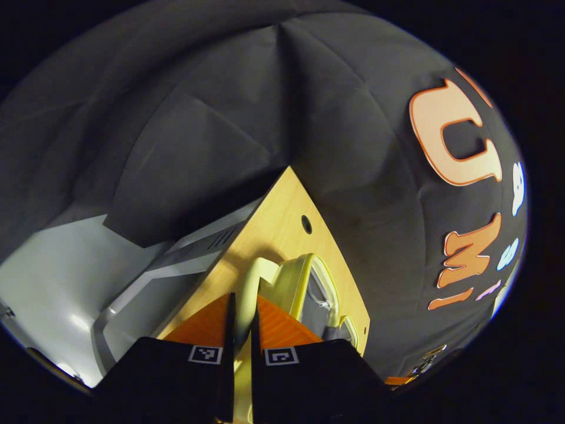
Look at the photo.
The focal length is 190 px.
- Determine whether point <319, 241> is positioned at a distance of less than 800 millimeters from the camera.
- Yes.
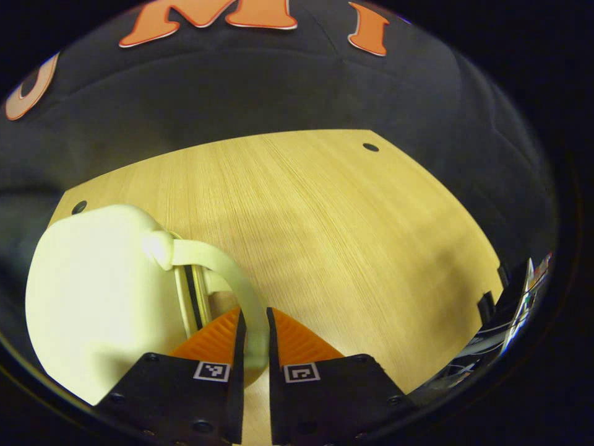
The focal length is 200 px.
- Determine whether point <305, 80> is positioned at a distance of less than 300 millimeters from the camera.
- No.
